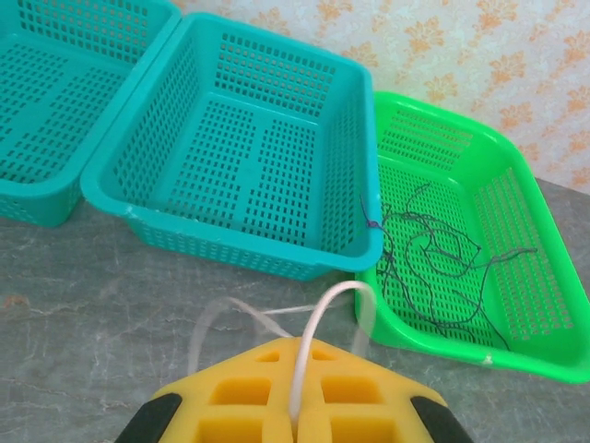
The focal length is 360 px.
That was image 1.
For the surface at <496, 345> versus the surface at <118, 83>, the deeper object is the surface at <118, 83>.
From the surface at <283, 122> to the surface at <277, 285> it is twenty-seven centimetres.
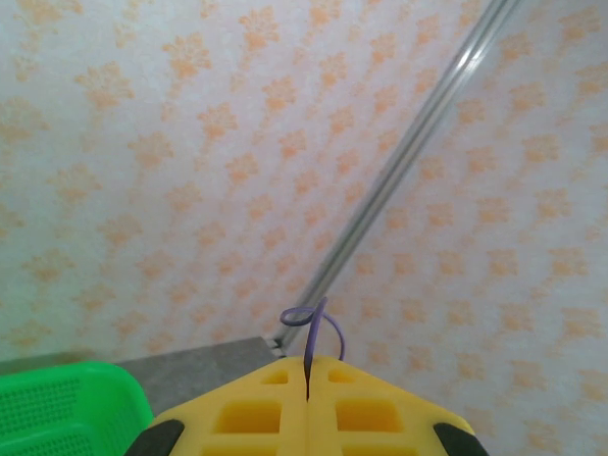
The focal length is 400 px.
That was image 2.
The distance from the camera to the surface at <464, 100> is seventy-five centimetres.
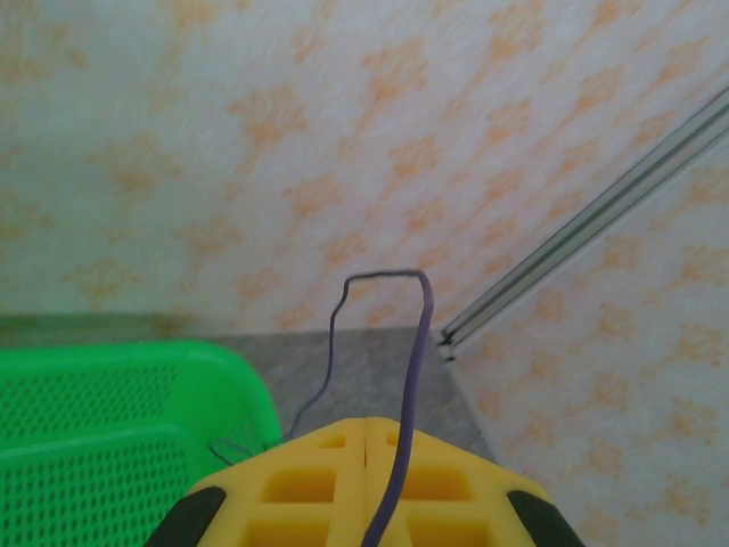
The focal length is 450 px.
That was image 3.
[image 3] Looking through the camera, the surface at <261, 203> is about thirty-seven centimetres away.
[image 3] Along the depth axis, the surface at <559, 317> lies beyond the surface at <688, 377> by twelve centimetres.
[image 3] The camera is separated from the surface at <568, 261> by sixty-five centimetres.
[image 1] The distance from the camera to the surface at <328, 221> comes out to forty-three centimetres.
